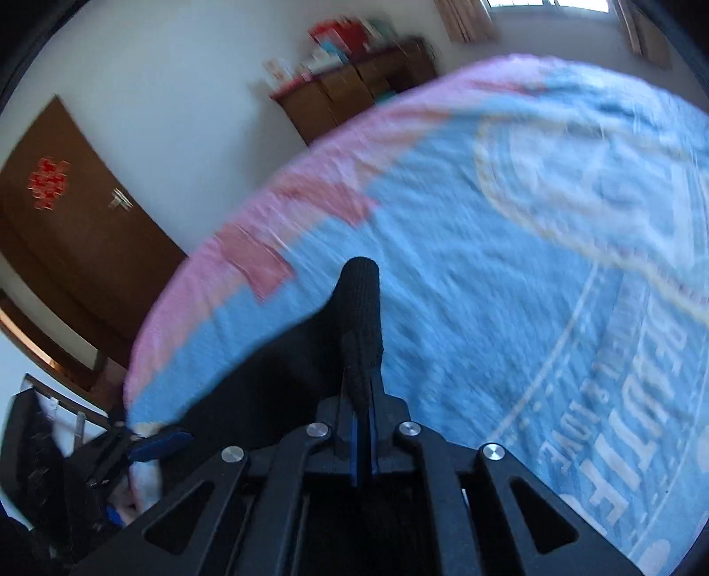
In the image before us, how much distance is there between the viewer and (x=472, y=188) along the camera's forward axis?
0.22 meters

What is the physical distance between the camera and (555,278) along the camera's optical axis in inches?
5.48

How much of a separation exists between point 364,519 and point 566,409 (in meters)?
0.11

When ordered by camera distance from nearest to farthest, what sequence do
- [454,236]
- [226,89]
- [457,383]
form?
1. [457,383]
2. [454,236]
3. [226,89]

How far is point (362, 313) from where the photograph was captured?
0.15 meters

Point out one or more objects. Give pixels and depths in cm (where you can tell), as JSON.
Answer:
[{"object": "pants", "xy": [361, 301], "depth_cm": 15.7}, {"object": "bed cover", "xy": [510, 288], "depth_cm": 15.1}, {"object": "brown door", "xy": [74, 230]}]

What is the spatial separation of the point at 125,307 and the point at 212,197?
0.93 m

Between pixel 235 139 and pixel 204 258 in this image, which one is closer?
pixel 204 258

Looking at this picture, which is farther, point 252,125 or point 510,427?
point 252,125

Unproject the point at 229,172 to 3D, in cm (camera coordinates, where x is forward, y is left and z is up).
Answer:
(152.6, 85.8, 89.0)

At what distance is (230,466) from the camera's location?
62mm

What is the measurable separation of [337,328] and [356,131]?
0.36 metres

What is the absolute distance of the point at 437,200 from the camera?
9.01 inches

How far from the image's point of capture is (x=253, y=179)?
5.436 ft

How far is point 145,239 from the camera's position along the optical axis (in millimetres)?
1240

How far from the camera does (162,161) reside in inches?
47.63

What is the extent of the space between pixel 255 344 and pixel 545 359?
19.8cm

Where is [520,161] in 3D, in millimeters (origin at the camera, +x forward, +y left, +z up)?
(215, -167, 147)
